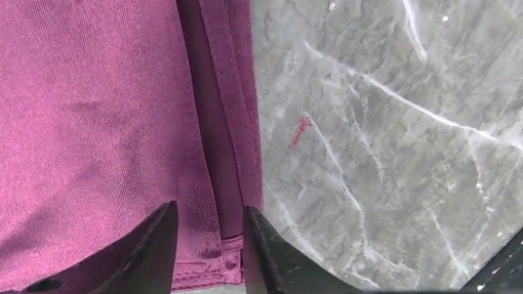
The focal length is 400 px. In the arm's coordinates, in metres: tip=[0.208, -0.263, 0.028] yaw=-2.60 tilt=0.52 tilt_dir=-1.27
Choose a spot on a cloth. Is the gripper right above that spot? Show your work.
Cloth: at (77, 91)
Where the gripper would land: (206, 197)
Gap right in the picture ~ -0.045 m
Gap up in the picture ~ 0.043 m
Picture right, in the arm's axes = (cos(yaw), sin(yaw)) = (cos(-2.60), sin(-2.60)) = (-0.857, -0.516)
Picture up, in the arm's axes = (-sin(yaw), cos(yaw)) = (0.516, -0.857)
Move = gap right * picture right + gap up * picture up = -0.045 * (-0.857, -0.516) + 0.043 * (0.516, -0.857) = (0.061, -0.014) m
New position = tip + move = (0.208, -0.263) + (0.061, -0.014) = (0.269, -0.277) m
Distance to move = sqrt(0.061**2 + (-0.014)**2) = 0.063 m
Lined up (within 0.02 m)? 0.063 >= 0.02, so no
